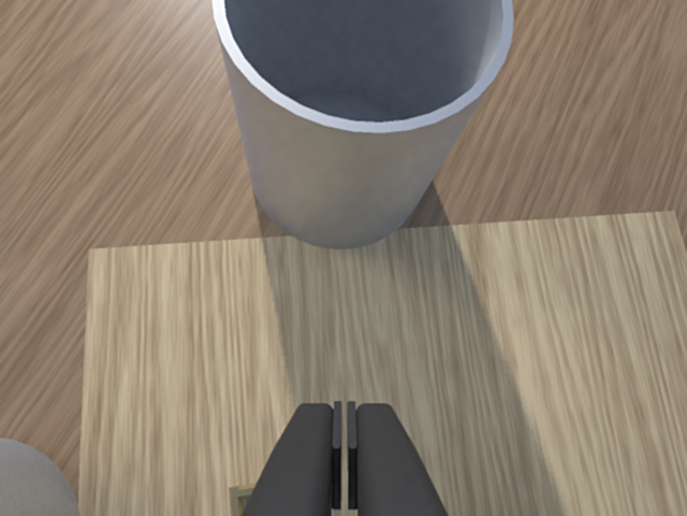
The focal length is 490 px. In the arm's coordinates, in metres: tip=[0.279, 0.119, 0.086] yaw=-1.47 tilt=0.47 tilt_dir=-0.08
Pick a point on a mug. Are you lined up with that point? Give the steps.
Mug: pixel (354, 80)
Going straight down, the gripper lands at: (318, 409)
Error right in the image ~ 0.014 m
Error up in the image ~ 0.152 m
Image right, in the arm's axes = (cos(yaw), sin(yaw)) = (cos(-1.47), sin(-1.47)) = (0.101, -0.995)
Image up, in the arm's axes = (-sin(yaw), cos(yaw)) = (0.995, 0.101)
Move = error right * image right + error up * image up = 0.014 * (0.101, -0.995) + 0.152 * (0.995, 0.101) = (0.153, 0.001) m
Goal = tip + move = (0.279, 0.119) + (0.153, 0.001) = (0.432, 0.120) m
Distance to move = sqrt(0.153**2 + 0.001**2) = 0.153 m
Lined up (within 0.02 m)? 0.153 >= 0.02, so no
